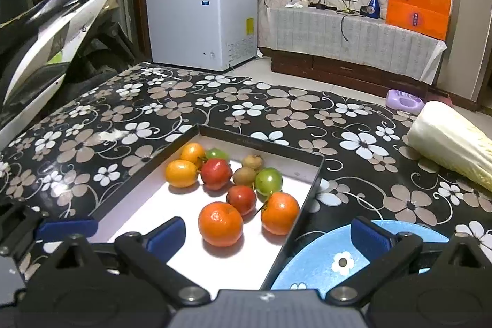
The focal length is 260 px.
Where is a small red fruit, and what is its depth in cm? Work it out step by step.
Pixel: (242, 197)
Edges: (230, 187), (254, 208)
Size in pixels = sqrt((254 - 230)^2 + (208 - 187)^2) = 32 px
Real size ≈ 3.1 cm
Distance = focal length * real size / size in pixels = 260 * 3.1 / 32 = 25.2 cm
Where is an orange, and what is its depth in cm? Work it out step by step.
Pixel: (221, 222)
Edges: (198, 224), (243, 224)
Size in pixels = 243 - 198 = 45 px
Real size ≈ 4.0 cm
Distance = focal length * real size / size in pixels = 260 * 4.0 / 45 = 23.1 cm
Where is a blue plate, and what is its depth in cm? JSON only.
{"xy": [315, 267], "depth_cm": 19.9}
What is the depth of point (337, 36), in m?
1.543
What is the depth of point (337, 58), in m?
1.639
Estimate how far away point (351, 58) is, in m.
1.587
